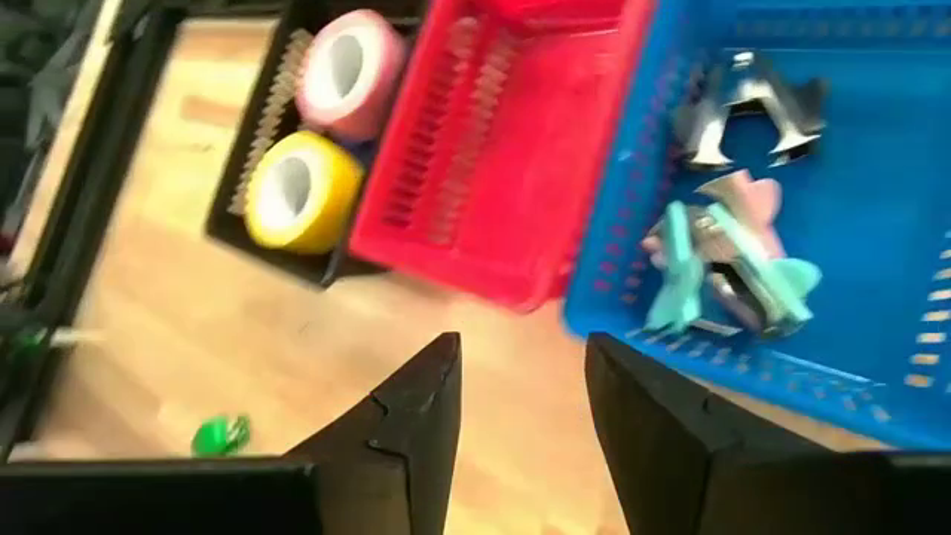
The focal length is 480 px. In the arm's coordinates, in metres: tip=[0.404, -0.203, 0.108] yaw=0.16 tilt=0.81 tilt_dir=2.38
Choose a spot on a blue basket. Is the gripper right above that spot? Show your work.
Blue basket: at (875, 225)
Spot straight below the gripper: (650, 369)
Error right in the image ≈ 0.082 m
Error up in the image ≈ 0.050 m
Image right, in the arm's axes = (cos(yaw), sin(yaw)) = (cos(0.16), sin(0.16)) = (0.987, 0.159)
Image up, in the arm's axes = (-sin(yaw), cos(yaw)) = (-0.159, 0.987)
Move = error right × image right + error up × image up = 0.082 × (0.987, 0.159) + 0.050 × (-0.159, 0.987) = (0.073, 0.062) m
Goal = tip + move = (0.404, -0.203) + (0.073, 0.062) = (0.477, -0.141) m
Distance to move = √(0.073² + 0.062²) = 0.096 m
Lined up (within 0.02 m)? 0.096 ≥ 0.02, so no
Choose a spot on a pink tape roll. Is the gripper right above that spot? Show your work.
Pink tape roll: at (348, 64)
Spot straight below the gripper: (650, 369)
Error right in the image ≈ -0.133 m
Error up in the image ≈ 0.162 m
Image right, in the arm's axes = (cos(yaw), sin(yaw)) = (cos(0.16), sin(0.16)) = (0.987, 0.159)
Image up, in the arm's axes = (-sin(yaw), cos(yaw)) = (-0.159, 0.987)
Move = error right × image right + error up × image up = -0.133 × (0.987, 0.159) + 0.162 × (-0.159, 0.987) = (-0.157, 0.139) m
Goal = tip + move = (0.404, -0.203) + (-0.157, 0.139) = (0.247, -0.064) m
Distance to move = √((-0.157)² + 0.139²) = 0.210 m
Lined up (within 0.02 m)? 0.210 ≥ 0.02, so no
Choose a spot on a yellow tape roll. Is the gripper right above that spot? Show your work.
Yellow tape roll: at (302, 186)
Spot straight below the gripper: (650, 369)
Error right in the image ≈ -0.167 m
Error up in the image ≈ 0.100 m
Image right, in the arm's axes = (cos(yaw), sin(yaw)) = (cos(0.16), sin(0.16)) = (0.987, 0.159)
Image up, in the arm's axes = (-sin(yaw), cos(yaw)) = (-0.159, 0.987)
Move = error right × image right + error up × image up = -0.167 × (0.987, 0.159) + 0.100 × (-0.159, 0.987) = (-0.181, 0.072) m
Goal = tip + move = (0.404, -0.203) + (-0.181, 0.072) = (0.223, -0.131) m
Distance to move = √((-0.181)² + 0.072²) = 0.195 m
Lined up (within 0.02 m)? 0.195 ≥ 0.02, so no
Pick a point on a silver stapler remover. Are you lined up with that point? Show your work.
Silver stapler remover: at (743, 95)
Spot straight below the gripper: (650, 369)
Error right in the image ≈ 0.047 m
Error up in the image ≈ 0.104 m
Image right, in the arm's axes = (cos(yaw), sin(yaw)) = (cos(0.16), sin(0.16)) = (0.987, 0.159)
Image up, in the arm's axes = (-sin(yaw), cos(yaw)) = (-0.159, 0.987)
Move = error right × image right + error up × image up = 0.047 × (0.987, 0.159) + 0.104 × (-0.159, 0.987) = (0.030, 0.110) m
Goal = tip + move = (0.404, -0.203) + (0.030, 0.110) = (0.434, -0.093) m
Distance to move = √(0.030² + 0.110²) = 0.114 m
Lined up (within 0.02 m)? 0.114 ≥ 0.02, so no
